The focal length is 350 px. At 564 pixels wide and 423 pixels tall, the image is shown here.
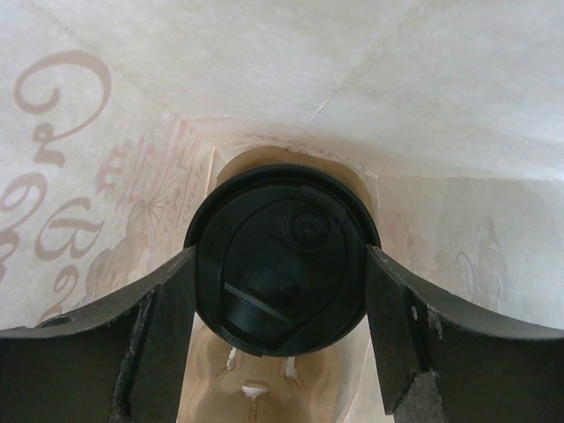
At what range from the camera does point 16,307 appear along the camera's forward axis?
0.169m

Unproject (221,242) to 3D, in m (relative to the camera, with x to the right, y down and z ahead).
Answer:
(-0.029, 0.013, 0.152)

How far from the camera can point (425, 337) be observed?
8.4 centimetres

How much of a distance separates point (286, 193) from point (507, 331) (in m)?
0.103

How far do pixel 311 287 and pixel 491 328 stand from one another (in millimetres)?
90

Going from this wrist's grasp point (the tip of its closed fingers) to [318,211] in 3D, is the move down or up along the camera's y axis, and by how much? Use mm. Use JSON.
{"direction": "up", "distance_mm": 19}

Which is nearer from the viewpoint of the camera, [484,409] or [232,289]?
[484,409]

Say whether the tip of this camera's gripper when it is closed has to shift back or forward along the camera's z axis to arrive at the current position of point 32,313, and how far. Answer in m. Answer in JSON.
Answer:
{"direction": "forward", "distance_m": 0.028}

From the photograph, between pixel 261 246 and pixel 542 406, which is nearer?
pixel 542 406

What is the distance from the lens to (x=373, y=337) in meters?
0.139

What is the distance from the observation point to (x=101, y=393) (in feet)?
0.229

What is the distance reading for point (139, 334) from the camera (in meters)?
0.086

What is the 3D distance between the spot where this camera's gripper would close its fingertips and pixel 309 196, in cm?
2.8

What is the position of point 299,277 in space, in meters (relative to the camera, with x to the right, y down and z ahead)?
(0.005, 0.028, 0.151)

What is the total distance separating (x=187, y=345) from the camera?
0.417 ft

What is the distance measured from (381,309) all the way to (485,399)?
2.44 inches

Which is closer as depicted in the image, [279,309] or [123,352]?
[123,352]

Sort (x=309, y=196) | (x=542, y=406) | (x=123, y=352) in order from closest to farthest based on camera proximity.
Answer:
(x=542, y=406), (x=123, y=352), (x=309, y=196)

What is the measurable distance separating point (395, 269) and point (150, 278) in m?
0.080

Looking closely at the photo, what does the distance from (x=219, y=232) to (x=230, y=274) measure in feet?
0.063

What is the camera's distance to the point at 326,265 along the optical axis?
0.496 feet

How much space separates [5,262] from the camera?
0.518ft

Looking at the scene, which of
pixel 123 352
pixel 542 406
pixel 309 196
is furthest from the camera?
pixel 309 196

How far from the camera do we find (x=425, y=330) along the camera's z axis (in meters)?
0.084

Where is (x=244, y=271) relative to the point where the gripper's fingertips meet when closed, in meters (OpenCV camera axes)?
(-0.017, 0.007, 0.003)

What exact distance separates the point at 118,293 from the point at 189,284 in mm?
36

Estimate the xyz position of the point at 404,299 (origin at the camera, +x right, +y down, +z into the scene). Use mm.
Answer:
(34, 25, 98)
